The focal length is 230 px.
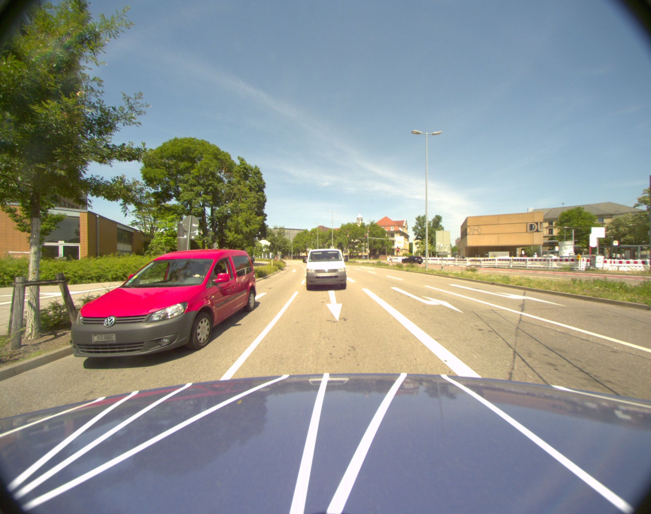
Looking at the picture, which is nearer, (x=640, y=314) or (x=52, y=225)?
(x=640, y=314)

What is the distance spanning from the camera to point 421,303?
7801 millimetres

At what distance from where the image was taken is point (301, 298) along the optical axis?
30.3ft

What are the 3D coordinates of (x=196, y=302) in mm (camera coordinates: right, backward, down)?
(-2272, -3990, 745)

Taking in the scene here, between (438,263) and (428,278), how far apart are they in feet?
85.3

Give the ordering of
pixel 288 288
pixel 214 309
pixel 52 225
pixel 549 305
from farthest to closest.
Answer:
pixel 52 225 > pixel 288 288 > pixel 549 305 > pixel 214 309

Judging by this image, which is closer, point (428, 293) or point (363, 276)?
point (428, 293)

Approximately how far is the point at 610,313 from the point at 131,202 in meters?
11.9

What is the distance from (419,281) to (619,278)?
522 inches

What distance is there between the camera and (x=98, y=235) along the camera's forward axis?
19489 mm

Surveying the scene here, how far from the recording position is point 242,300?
5992 millimetres

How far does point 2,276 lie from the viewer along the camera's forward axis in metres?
10.8

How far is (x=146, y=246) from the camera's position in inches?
1312

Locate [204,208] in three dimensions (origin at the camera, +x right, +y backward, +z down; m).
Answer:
(-19.40, -36.29, -8.07)

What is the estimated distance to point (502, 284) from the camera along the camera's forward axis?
10.7 meters

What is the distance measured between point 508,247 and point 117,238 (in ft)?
174

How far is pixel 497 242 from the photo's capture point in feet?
113

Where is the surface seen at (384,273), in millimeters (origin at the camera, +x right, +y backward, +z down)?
(5204, -20526, 1283)

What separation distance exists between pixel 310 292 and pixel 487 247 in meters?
39.0

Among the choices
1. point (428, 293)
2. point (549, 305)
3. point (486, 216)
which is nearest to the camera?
point (549, 305)

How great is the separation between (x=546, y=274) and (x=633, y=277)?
4131 mm

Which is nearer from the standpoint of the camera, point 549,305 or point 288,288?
point 549,305

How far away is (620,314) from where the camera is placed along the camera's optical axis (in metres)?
5.83
